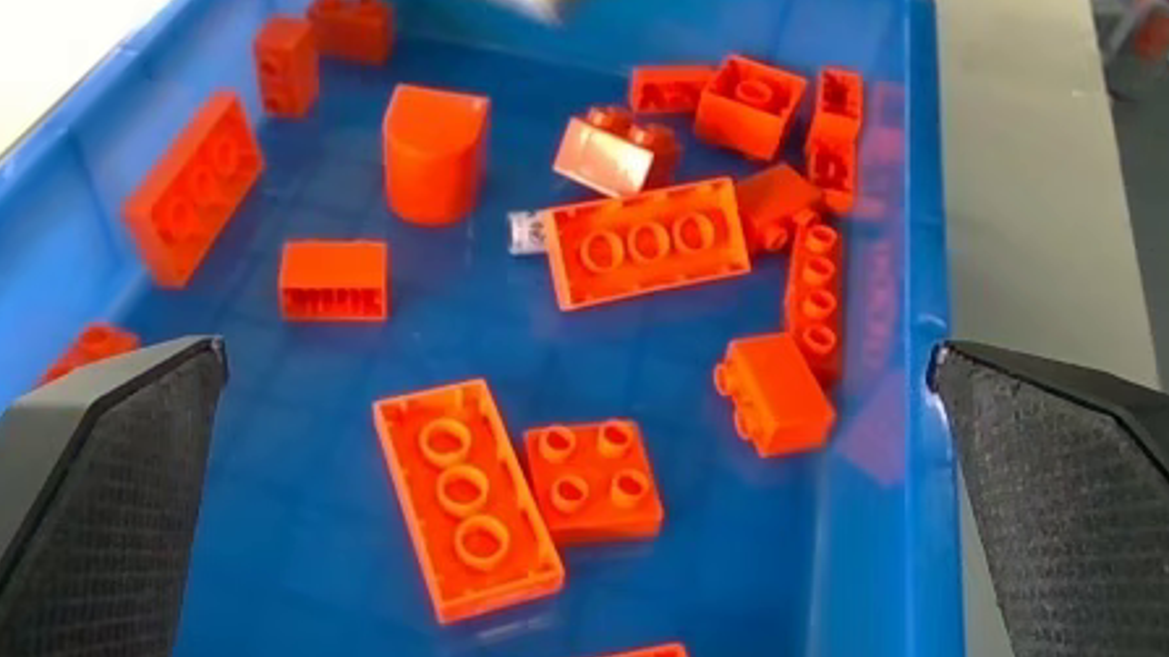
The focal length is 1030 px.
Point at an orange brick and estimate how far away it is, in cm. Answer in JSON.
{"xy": [482, 545], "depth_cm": 24.1}
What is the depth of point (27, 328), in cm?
25.9
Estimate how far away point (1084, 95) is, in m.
0.407
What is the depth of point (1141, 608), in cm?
7.0
